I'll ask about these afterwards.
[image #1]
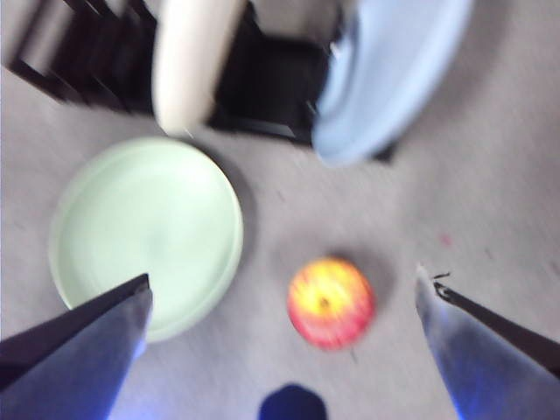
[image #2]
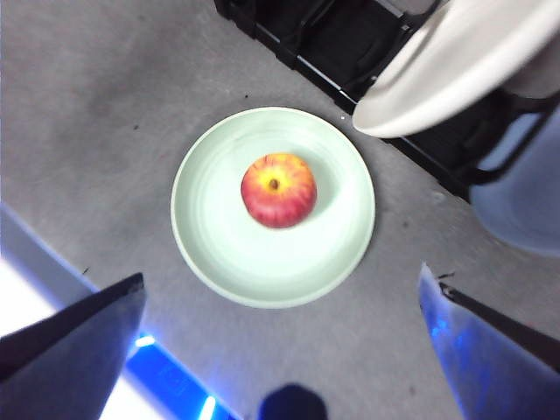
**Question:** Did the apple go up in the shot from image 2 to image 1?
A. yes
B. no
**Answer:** B.

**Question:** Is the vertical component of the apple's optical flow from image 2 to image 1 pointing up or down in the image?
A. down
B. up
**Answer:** A.

